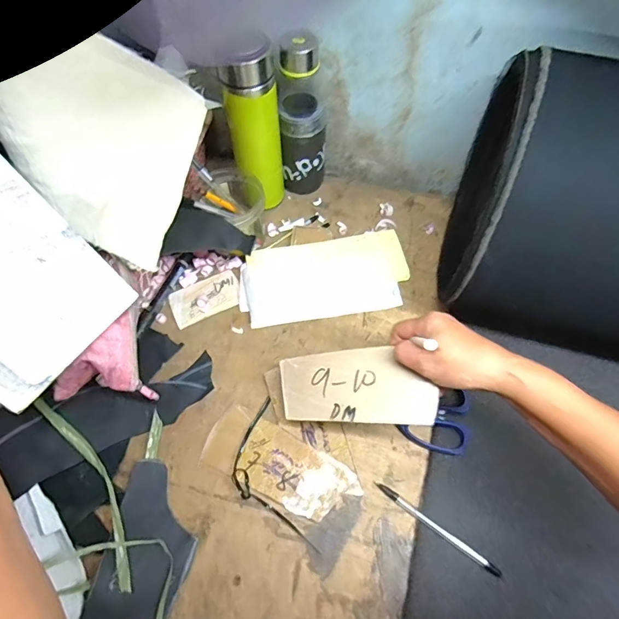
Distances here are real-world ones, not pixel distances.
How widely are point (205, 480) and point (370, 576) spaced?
0.194 m

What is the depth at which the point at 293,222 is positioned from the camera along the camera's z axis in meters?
0.603

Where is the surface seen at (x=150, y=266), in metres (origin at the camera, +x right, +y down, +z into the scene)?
(-0.162, -0.044, 0.423)

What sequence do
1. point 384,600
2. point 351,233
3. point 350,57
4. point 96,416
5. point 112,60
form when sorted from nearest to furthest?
1. point 112,60
2. point 384,600
3. point 96,416
4. point 350,57
5. point 351,233

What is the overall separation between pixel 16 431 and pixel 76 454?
0.060 meters

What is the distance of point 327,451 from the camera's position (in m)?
0.464

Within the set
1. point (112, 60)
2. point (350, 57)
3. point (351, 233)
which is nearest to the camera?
point (112, 60)

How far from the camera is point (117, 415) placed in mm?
465

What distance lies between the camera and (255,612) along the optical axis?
0.399m

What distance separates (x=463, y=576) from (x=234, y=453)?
0.861ft

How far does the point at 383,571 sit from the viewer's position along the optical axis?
416 mm

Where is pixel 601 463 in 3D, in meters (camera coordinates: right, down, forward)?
(0.218, 0.115, 0.310)

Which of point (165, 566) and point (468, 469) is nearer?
point (165, 566)

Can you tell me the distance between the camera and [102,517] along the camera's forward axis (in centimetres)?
43.1

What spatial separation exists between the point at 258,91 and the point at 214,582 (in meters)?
0.521

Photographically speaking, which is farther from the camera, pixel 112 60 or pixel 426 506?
pixel 426 506

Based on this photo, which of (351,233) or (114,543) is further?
(351,233)

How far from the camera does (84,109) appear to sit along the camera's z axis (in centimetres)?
37.2

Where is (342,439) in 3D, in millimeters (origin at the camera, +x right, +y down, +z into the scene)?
(37, 147, 470)

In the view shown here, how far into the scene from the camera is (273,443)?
46.7 centimetres

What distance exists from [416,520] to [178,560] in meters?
0.245

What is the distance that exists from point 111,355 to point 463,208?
1.581ft

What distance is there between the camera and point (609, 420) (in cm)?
31.2
